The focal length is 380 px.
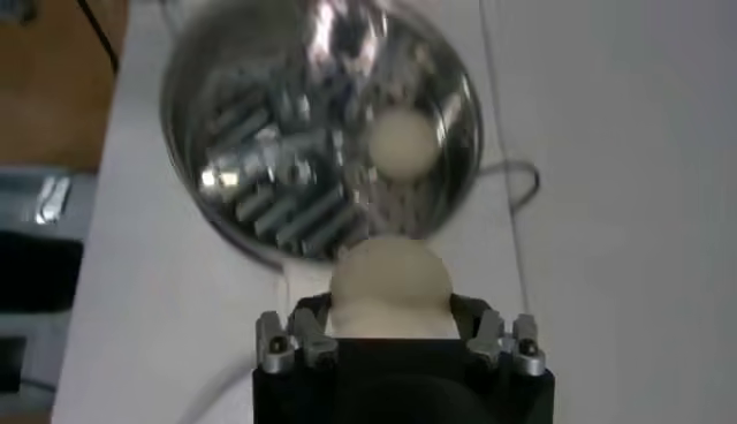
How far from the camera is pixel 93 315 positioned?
0.45 metres

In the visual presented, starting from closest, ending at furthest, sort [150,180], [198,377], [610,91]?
1. [198,377]
2. [150,180]
3. [610,91]

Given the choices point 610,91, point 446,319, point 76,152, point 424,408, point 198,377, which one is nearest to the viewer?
point 424,408

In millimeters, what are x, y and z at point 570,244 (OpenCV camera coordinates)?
(328, 52, 623)

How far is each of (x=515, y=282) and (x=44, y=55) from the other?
5.197 feet

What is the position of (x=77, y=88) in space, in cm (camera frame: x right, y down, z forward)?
(-97.0, -41.2, 122.8)

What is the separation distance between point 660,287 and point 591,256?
13.8 cm

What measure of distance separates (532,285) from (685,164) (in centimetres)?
45.7

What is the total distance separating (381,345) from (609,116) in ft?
2.54

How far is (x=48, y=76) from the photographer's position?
121.8 cm

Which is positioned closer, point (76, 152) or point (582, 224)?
point (582, 224)

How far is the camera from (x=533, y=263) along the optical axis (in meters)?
0.59

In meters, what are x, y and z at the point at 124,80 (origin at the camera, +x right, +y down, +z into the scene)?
(-0.368, -0.198, 0.555)

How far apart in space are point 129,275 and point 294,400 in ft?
1.47

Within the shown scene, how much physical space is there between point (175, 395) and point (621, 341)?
0.64m

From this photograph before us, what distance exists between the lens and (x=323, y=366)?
0.14 metres

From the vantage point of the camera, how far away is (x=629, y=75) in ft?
2.56

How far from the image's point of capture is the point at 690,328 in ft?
2.05

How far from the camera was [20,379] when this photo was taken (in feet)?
2.65

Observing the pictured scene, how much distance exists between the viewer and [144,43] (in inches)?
22.75

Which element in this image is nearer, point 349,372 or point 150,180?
point 349,372

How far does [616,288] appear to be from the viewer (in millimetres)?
616

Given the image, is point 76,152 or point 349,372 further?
point 76,152
